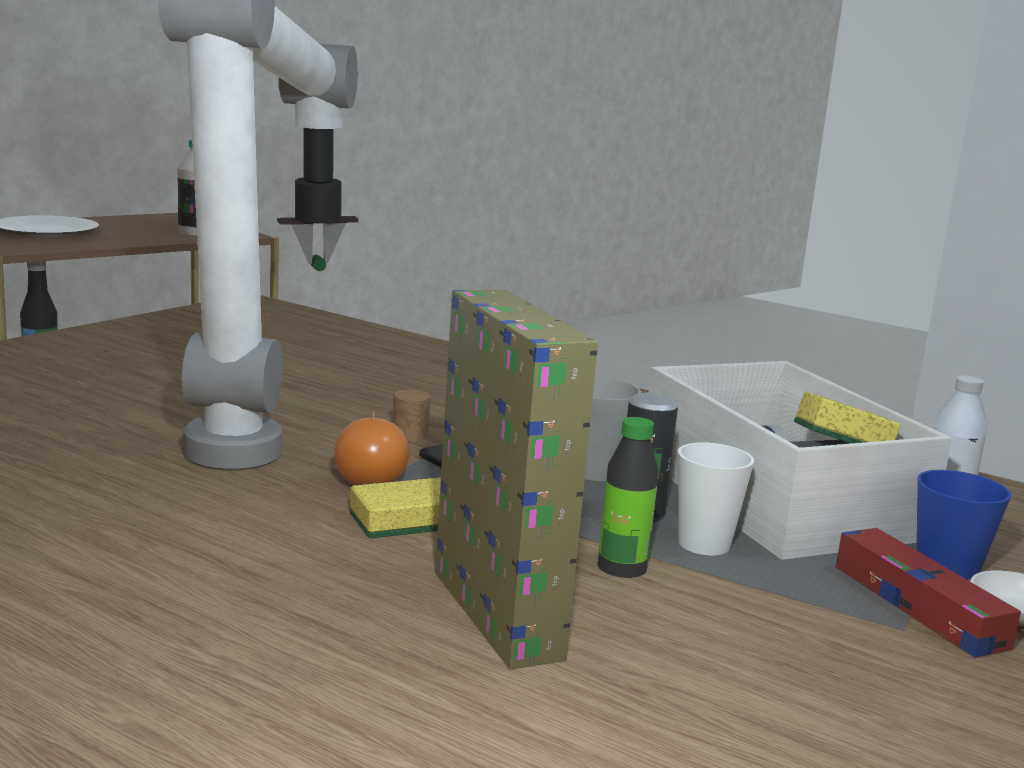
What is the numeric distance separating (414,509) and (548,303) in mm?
3836

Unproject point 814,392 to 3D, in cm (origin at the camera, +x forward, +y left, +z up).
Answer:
(144.0, -37.6, -1.1)

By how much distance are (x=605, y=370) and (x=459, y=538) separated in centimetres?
338.3

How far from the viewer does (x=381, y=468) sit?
1.26 meters

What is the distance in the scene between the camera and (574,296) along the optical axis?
5.08 m

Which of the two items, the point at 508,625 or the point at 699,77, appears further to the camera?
the point at 699,77

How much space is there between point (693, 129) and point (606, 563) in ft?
14.69

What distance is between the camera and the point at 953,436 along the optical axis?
1.34 metres

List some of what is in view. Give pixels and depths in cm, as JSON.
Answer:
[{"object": "box", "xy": [929, 592], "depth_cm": 107.0}]

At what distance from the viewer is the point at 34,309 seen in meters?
1.98

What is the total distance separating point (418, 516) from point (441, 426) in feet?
1.13

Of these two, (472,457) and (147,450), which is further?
(147,450)

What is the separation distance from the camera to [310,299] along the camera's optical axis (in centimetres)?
413.5

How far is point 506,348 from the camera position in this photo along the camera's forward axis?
36.31 inches

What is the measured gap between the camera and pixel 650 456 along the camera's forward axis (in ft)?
3.63

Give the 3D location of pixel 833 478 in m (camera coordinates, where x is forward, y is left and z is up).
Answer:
(1.191, -0.331, -0.097)

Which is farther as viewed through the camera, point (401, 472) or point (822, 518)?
point (401, 472)

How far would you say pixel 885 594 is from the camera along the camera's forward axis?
44.20 inches
